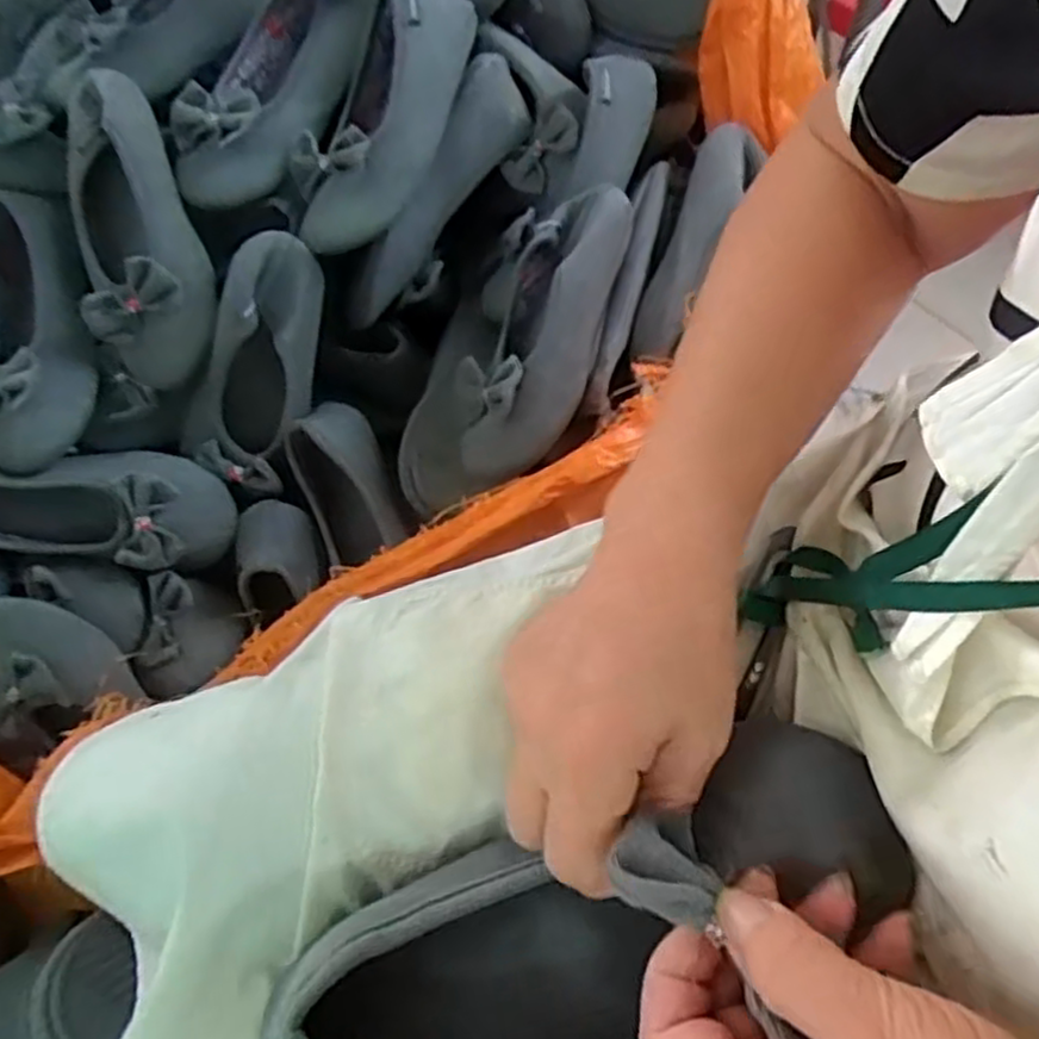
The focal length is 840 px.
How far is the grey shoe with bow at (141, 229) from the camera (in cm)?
65.0
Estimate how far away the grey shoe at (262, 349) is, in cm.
66.5
